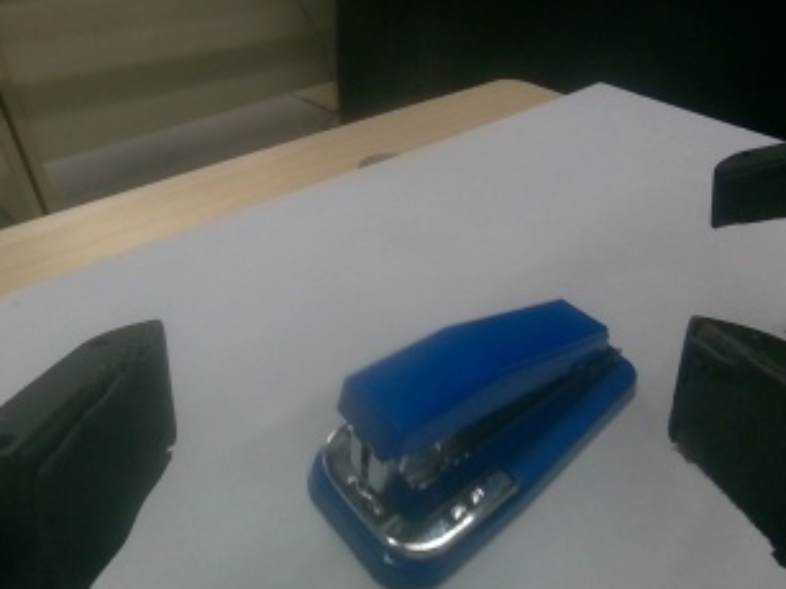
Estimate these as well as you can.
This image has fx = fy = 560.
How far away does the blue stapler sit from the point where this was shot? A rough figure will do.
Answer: approx. 16 cm
